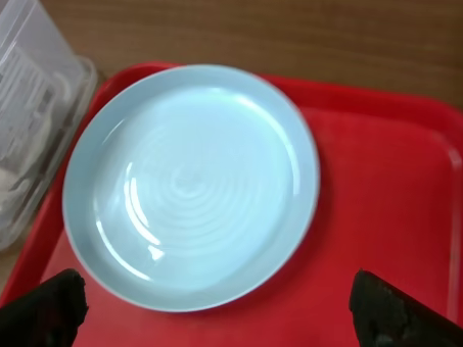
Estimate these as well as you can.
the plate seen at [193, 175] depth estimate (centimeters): 25.6
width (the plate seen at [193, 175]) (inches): 7.4
